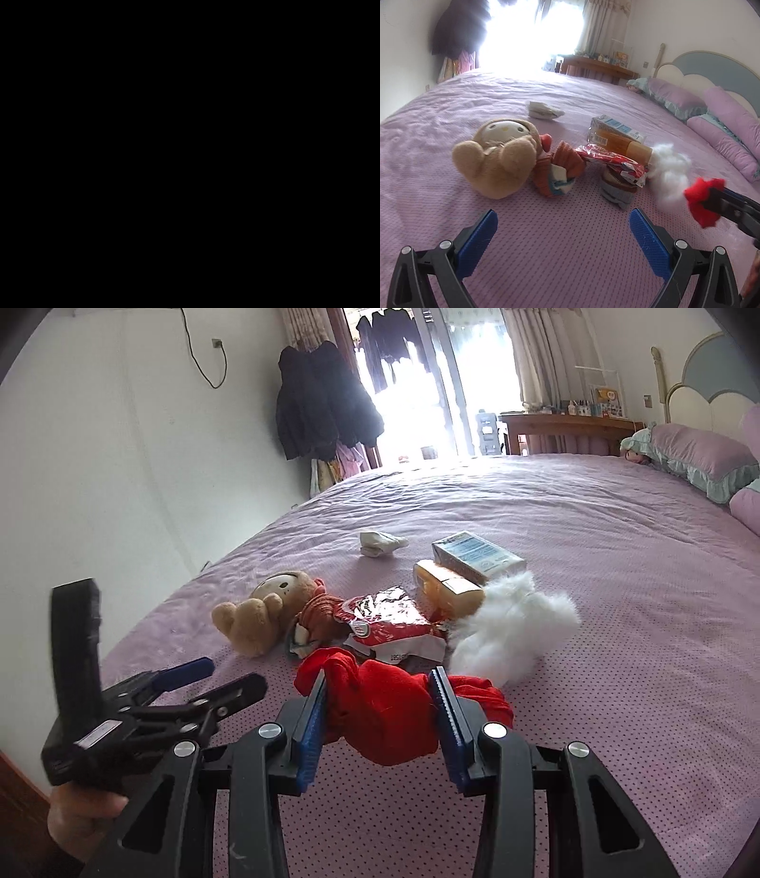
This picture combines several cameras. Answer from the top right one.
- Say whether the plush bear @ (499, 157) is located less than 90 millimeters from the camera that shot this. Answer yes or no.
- no
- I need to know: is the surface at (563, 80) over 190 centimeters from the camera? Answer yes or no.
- no
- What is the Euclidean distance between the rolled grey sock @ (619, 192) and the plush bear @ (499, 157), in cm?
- The segment joining the rolled grey sock @ (619, 192) and the plush bear @ (499, 157) has a length of 13.6 centimeters.
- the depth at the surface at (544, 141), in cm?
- Along the camera's viewing axis, the surface at (544, 141) is 20.9 centimeters out.
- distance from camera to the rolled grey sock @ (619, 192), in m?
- The rolled grey sock @ (619, 192) has a depth from the camera of 0.183 meters.
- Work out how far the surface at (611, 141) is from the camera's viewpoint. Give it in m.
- The camera is separated from the surface at (611, 141) by 0.275 meters.
